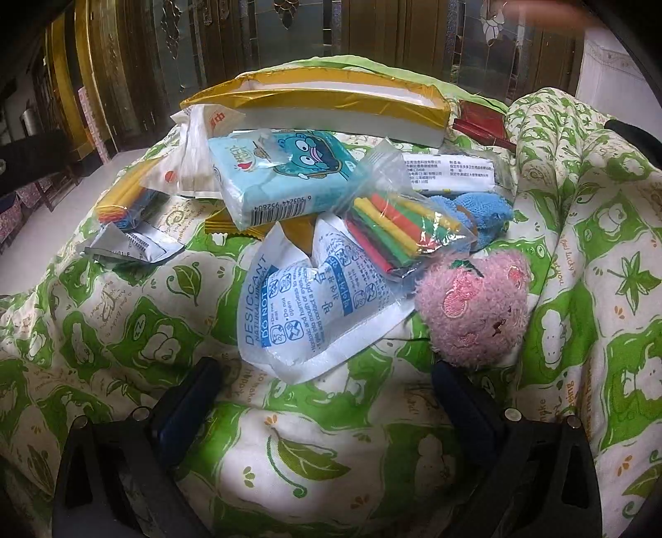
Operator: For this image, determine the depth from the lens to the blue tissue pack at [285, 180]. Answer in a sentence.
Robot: The blue tissue pack at [285, 180] lies at roughly 4.1 inches from the camera.
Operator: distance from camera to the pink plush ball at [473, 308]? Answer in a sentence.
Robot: Relative to the camera, the pink plush ball at [473, 308] sits at a depth of 3.2 inches.
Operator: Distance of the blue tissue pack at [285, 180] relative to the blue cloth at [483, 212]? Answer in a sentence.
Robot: Measured point to point, the blue cloth at [483, 212] and the blue tissue pack at [285, 180] are 3.8 inches apart.
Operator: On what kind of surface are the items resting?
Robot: A green and white patterned fabric
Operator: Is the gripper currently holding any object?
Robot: No, the gripper's jaws are open and nothing is held between them.
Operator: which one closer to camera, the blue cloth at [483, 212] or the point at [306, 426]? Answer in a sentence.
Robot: Between the blue cloth at [483, 212] and the point at [306, 426], the lens is nearest to the point at [306, 426].
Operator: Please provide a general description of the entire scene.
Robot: An open black gripper faces a collection of small items spread over a patterned fabric. The items include a white packet with blue printing, a light blue package, a clear bag of colourful sticks and a fuzzy pink object. Dark wooden panels with decorative glass stand in the background.
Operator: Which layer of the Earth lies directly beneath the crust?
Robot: The mantle
